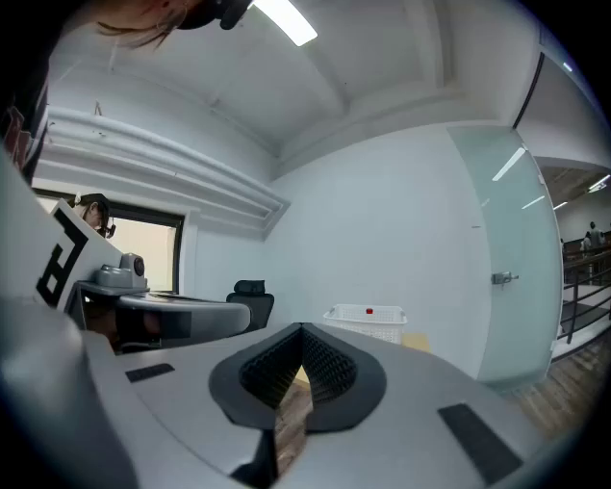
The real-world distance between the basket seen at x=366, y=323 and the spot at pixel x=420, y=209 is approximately 1.1 m.
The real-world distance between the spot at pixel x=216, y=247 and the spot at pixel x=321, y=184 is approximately 1.4 m.
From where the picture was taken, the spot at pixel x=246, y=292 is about 1.4 m away.
